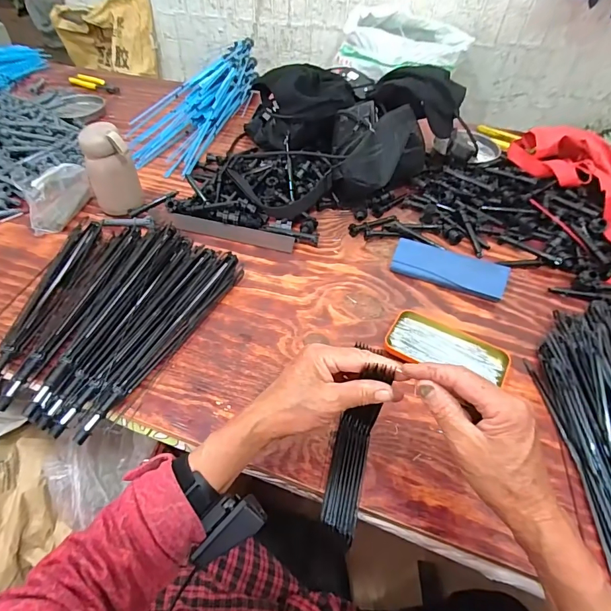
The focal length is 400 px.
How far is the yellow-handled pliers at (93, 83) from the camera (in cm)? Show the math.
Edge pixels: (68, 78), (119, 89)
Actual size parallel to the image plane ~ 14.4 cm
Size in pixels = sqrt((119 - 68)**2 + (89 - 78)**2) = 52 px
Depth = focal length * actual size / size in pixels = 400 * 14.4 / 52 = 110.8 cm
